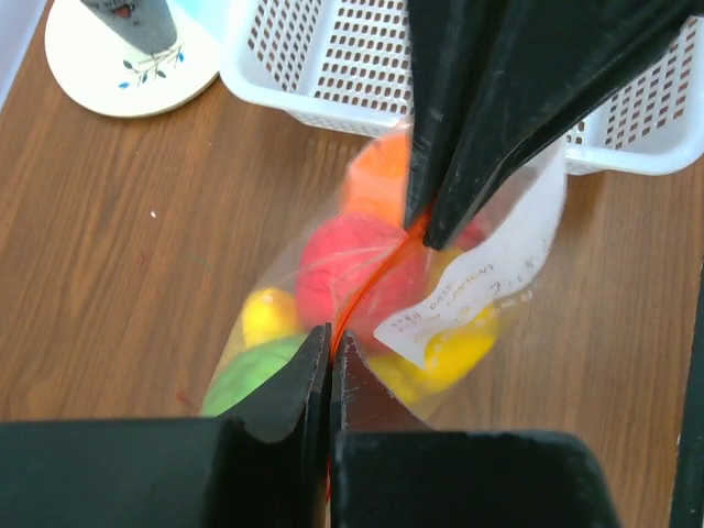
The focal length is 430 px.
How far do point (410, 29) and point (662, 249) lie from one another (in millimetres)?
381

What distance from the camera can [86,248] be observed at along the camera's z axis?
1.358 ft

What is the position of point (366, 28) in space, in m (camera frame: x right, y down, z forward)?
(0.008, -0.242, 0.430)

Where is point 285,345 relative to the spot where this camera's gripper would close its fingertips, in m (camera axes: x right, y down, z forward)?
(-0.021, 0.006, 0.019)

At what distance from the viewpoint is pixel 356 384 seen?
0.310 ft

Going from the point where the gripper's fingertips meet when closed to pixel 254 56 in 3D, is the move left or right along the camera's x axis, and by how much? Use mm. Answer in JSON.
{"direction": "left", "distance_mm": 75}

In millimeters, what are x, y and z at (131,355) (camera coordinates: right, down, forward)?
(-209, 81, 390)

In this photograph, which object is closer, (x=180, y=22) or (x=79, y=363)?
(x=79, y=363)

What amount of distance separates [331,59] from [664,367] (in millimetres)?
409

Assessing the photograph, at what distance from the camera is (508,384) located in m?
0.359

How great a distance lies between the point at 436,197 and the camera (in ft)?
0.375

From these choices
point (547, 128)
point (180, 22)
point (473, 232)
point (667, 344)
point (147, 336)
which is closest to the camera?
point (547, 128)

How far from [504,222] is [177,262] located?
0.330 meters

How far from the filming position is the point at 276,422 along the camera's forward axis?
0.072 m

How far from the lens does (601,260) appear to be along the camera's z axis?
1.215 ft

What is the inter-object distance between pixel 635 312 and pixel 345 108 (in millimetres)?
292

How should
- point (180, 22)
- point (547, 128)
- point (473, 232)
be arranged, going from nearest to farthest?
point (547, 128)
point (473, 232)
point (180, 22)

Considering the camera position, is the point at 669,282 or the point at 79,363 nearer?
the point at 669,282

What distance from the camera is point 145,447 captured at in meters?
0.032

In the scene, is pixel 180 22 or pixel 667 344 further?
pixel 180 22

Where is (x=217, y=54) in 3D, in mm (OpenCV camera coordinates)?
(-144, -216, 430)

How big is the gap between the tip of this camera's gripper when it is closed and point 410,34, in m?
0.097

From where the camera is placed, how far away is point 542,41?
0.233 feet

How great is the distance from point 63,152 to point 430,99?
0.477m

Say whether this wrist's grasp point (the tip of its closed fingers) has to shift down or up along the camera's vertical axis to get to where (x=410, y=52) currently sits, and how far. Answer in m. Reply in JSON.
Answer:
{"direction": "up", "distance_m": 0.069}

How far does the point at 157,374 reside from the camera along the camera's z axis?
0.385 m

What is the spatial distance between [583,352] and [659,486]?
0.115m
